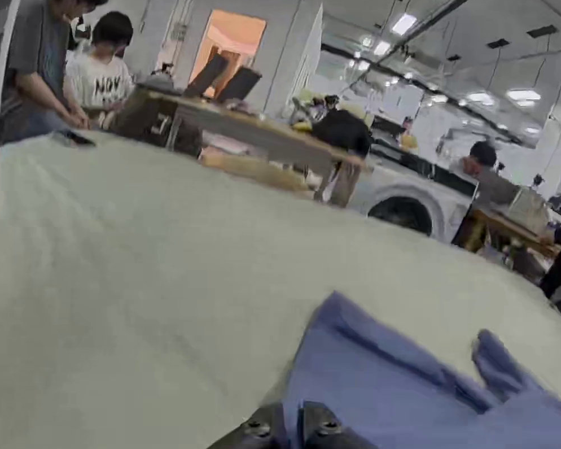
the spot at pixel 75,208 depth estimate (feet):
1.6
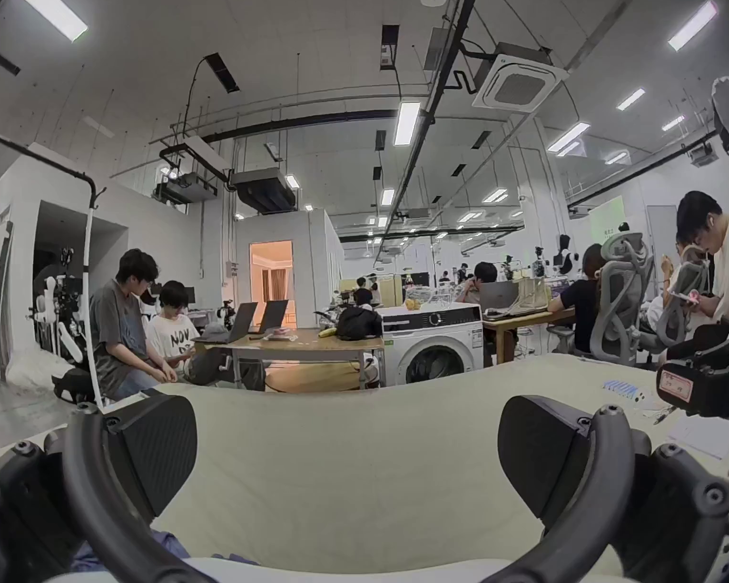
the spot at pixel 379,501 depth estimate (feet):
1.4
